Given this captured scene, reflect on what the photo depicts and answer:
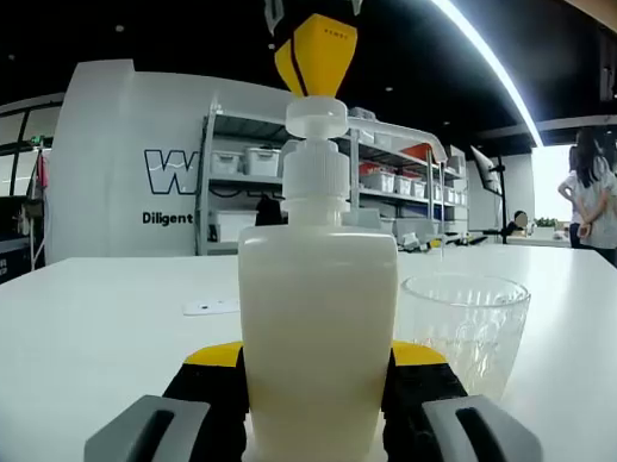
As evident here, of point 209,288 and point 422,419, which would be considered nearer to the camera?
point 422,419

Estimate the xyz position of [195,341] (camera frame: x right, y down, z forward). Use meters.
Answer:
(-0.119, 0.115, 0.225)

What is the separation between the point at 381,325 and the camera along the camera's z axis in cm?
8.2

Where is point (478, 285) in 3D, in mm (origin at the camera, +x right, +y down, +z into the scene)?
(135, 43, 162)

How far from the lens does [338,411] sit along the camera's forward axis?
0.08 metres

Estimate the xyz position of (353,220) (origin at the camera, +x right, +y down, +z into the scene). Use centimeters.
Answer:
(35.0, -8.0, 193.9)

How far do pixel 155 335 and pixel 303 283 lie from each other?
24.1 cm

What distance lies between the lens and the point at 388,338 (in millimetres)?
84

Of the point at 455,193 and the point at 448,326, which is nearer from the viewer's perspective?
the point at 448,326

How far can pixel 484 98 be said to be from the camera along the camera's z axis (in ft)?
8.59

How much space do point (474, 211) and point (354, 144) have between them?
124.28 inches

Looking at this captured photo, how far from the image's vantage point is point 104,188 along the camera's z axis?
179.3 centimetres

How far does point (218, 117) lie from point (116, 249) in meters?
1.60

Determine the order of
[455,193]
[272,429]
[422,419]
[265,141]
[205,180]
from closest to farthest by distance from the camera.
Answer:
[422,419]
[272,429]
[205,180]
[265,141]
[455,193]

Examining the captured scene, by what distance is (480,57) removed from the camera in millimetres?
1826

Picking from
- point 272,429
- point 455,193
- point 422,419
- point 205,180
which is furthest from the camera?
point 455,193

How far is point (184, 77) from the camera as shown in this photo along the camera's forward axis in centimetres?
213.0

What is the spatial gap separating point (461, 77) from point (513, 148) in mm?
2498

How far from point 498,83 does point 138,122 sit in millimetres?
4384

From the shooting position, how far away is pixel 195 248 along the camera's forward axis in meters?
2.40

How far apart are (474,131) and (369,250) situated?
5.08m

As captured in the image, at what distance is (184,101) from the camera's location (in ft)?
7.14
